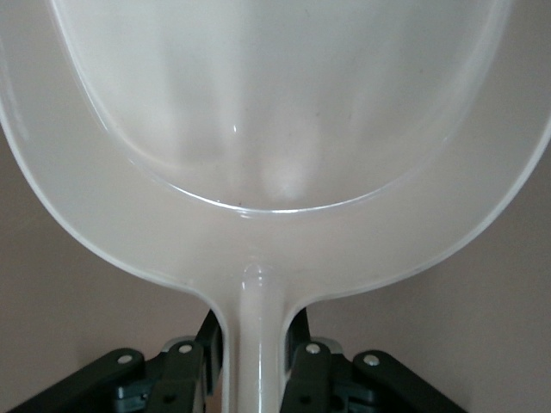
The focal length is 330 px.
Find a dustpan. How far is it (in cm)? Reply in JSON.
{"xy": [284, 112], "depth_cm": 18.3}
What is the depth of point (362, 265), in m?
0.16
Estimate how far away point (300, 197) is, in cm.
19.2
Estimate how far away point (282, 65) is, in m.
0.17
